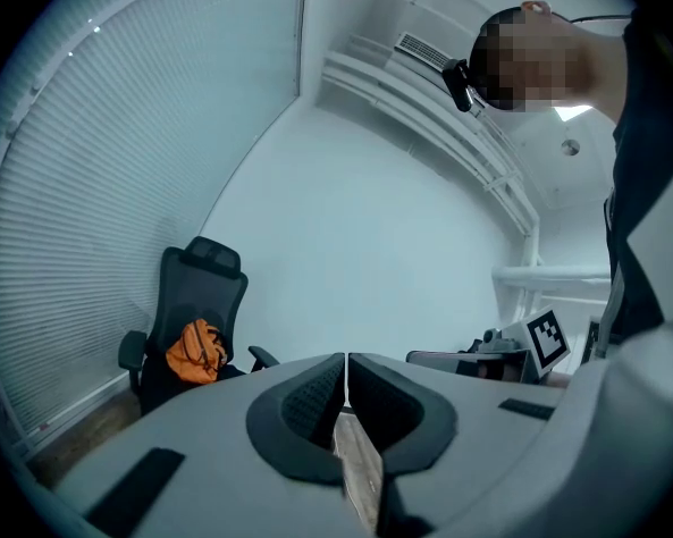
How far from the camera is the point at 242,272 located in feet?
3.50

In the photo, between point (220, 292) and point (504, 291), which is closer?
point (220, 292)

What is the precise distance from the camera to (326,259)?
4.255ft

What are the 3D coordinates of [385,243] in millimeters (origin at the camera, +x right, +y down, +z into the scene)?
(413, -218, 1407)

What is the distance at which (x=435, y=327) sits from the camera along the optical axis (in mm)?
1454

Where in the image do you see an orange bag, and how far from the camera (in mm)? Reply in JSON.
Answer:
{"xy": [196, 351], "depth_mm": 607}

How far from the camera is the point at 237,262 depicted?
978 mm

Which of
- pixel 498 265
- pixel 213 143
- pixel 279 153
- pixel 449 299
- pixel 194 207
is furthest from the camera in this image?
pixel 498 265

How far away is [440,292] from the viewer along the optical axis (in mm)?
1491

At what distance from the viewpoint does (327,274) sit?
1.29 m

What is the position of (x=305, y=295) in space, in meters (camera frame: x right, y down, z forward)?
(-0.226, 0.197, 1.246)

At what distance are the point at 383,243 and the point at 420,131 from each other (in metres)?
1.22

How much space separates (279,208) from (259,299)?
0.70m

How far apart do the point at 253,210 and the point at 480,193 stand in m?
2.66

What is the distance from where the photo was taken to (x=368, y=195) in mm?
1412

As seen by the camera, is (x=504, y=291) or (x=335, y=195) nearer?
(x=335, y=195)

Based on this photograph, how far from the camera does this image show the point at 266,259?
3.955 ft

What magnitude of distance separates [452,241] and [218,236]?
212.0 cm
